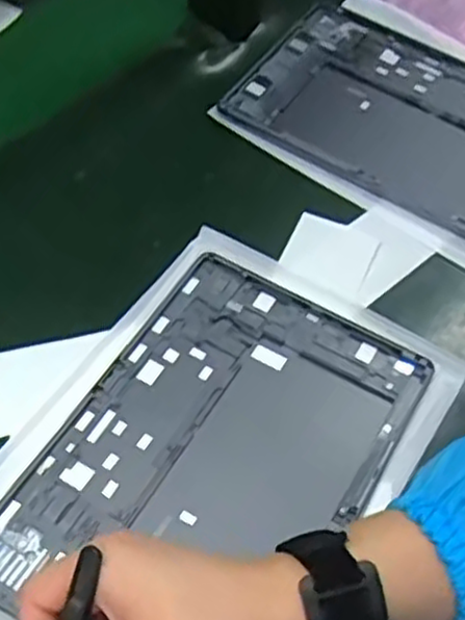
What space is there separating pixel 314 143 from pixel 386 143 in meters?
0.058

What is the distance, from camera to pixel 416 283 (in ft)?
1.662

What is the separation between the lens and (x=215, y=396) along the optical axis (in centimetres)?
44.1

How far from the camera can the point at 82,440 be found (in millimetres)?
416

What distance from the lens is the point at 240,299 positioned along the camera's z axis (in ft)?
1.604

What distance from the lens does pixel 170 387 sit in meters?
0.444

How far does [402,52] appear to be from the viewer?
0.664 metres

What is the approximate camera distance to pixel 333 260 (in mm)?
527

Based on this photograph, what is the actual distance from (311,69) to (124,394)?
1.129ft

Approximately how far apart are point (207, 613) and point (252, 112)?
420mm

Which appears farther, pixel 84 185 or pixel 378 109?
pixel 378 109

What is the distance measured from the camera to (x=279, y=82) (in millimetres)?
640

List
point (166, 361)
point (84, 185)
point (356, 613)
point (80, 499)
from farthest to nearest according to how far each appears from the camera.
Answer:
1. point (84, 185)
2. point (166, 361)
3. point (80, 499)
4. point (356, 613)

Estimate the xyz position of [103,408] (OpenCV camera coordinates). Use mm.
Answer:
(-74, 57, 429)

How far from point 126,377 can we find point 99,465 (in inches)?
2.30

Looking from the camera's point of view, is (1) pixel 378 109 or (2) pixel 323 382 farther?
(1) pixel 378 109

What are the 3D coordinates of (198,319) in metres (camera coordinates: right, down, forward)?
(-0.021, 0.007, 0.475)

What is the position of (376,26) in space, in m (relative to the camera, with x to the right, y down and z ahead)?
(0.122, -0.235, 0.679)

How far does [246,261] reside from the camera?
504mm

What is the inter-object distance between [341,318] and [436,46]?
303 mm

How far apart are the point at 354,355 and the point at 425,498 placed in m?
0.142

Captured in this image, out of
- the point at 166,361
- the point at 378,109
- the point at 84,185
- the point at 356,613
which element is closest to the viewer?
the point at 356,613

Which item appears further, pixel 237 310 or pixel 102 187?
pixel 102 187
